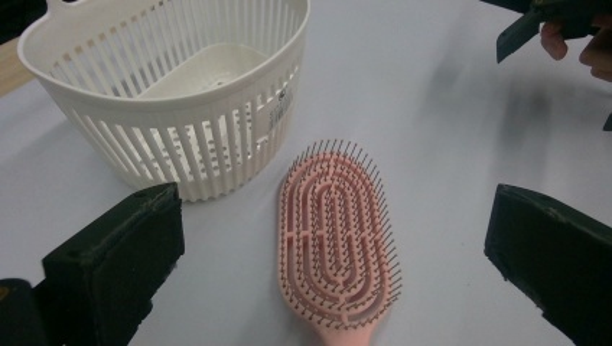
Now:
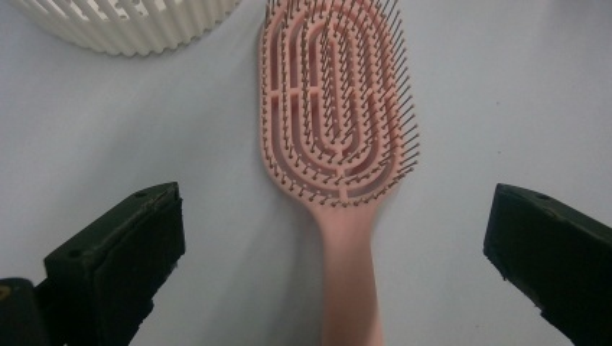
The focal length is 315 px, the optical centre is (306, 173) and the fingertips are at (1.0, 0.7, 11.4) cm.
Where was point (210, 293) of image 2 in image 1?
out of view
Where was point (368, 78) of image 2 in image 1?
[361, 225]
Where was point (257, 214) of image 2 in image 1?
[272, 336]
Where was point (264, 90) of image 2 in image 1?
[282, 231]
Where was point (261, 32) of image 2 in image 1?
[282, 188]
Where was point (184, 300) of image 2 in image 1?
out of view
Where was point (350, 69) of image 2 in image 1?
[347, 218]
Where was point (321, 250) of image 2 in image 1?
out of view
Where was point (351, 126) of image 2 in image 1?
[349, 262]
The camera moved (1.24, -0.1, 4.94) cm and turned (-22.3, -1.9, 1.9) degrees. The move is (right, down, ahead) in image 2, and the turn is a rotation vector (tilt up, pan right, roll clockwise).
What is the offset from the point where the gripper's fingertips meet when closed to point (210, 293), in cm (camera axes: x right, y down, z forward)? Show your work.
Match in image 1: out of view, so can't triangulate
Depth by eye ~ 14.4 cm
Right of the camera = (x - centre x) * depth / focal length = (210 - 306) * 14.4 / 315 = -4.4 cm
Down from the camera = (y - centre y) * depth / focal length = (293 - 173) * 14.4 / 315 = 5.5 cm
Offset = (right, down, depth) - fingertips = (-4.4, 5.5, 14.4) - (1.0, 0.7, 11.4) = (-5.4, 4.8, 3.0) cm
Would the fingertips close on that exact spot? no
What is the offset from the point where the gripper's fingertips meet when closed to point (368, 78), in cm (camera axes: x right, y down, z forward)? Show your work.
Match in image 1: (361, 225)
Lens distortion: small
Corrected for the turn = (361, 225) rotated by (22.3, 1.9, -1.9) degrees = (372, 99)
Parallax in y = 99 - 78 = 21 px
Pixels from centre = 99 - 173 = -74 px
Depth = (focal length * move down - pixels from centre * move ahead) / parallax = (315 * (-0.1) - (-74) * 4.94) / 21 = (-31.5 - (-365.56)) / 21 = 334.06 / 21 = 15.9 cm
Right of the camera = (x - centre x) * depth / focal length = (368 - 306) * 15.9 / 315 = 3.1 cm
Down from the camera = (y - centre y) * depth / focal length = (78 - 173) * 15.9 / 315 = -4.8 cm
Offset = (right, down, depth) - fingertips = (3.1, -4.8, 15.9) - (1.0, 0.7, 11.4) = (2.1, -5.5, 4.5) cm
Would the fingertips close on that exact spot? no
